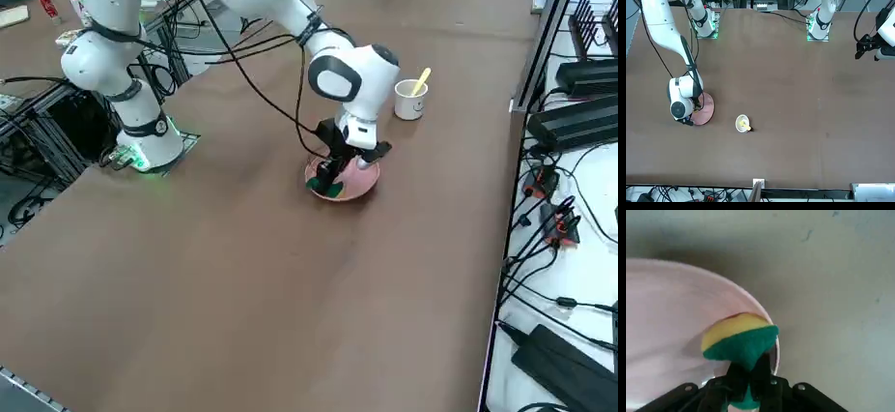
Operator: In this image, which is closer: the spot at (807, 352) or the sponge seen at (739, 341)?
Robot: the sponge seen at (739, 341)
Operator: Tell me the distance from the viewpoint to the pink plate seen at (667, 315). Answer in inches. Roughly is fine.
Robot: 5 inches
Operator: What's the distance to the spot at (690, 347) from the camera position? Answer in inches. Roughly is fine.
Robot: 6 inches
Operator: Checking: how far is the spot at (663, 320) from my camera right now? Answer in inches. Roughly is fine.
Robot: 5 inches
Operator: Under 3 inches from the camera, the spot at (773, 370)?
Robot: nope
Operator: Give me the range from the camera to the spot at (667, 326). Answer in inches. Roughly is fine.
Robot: 5 inches
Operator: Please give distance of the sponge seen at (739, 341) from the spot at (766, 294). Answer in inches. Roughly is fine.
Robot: 2 inches
